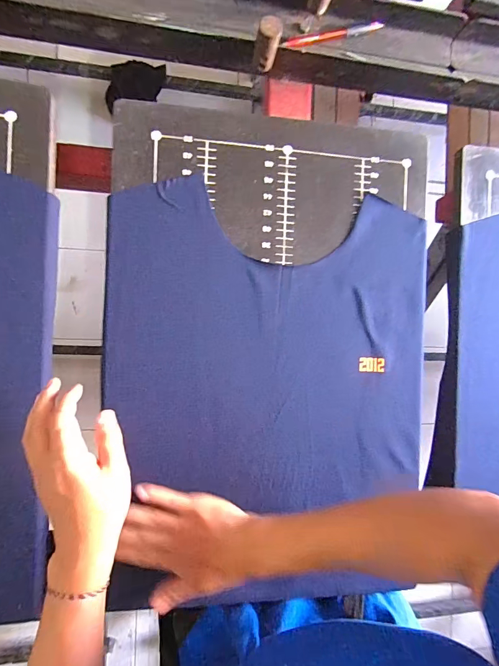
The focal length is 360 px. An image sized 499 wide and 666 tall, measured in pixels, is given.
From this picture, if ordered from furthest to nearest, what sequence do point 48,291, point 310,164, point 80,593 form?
point 310,164
point 48,291
point 80,593

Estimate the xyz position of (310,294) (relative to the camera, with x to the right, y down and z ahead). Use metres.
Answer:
(0.076, -0.049, 0.448)

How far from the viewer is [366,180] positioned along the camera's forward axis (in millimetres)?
459

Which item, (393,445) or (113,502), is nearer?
(113,502)

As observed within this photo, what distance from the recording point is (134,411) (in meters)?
0.416

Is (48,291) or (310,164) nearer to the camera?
(48,291)

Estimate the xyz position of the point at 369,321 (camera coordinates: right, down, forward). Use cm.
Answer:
(15.4, -1.5, 45.6)

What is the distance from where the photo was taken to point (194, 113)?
1.400ft

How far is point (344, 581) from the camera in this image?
1.548ft

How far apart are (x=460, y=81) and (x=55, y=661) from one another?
0.747 metres

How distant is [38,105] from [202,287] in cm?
26.8

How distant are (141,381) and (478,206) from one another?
0.508m

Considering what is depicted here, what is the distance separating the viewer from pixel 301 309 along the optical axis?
0.448m

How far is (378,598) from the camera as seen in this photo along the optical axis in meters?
0.452

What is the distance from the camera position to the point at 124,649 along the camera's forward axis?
1225 millimetres

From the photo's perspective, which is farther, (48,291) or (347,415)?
(347,415)

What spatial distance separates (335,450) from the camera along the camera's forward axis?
0.454 m

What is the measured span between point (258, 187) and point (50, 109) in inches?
9.78

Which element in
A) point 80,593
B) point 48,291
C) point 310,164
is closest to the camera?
point 80,593

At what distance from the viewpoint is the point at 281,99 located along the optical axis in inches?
18.21

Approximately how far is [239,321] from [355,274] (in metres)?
0.159

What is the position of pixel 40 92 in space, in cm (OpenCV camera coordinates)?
(-23.2, -26.8, 39.6)

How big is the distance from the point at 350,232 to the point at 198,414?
29.8 cm
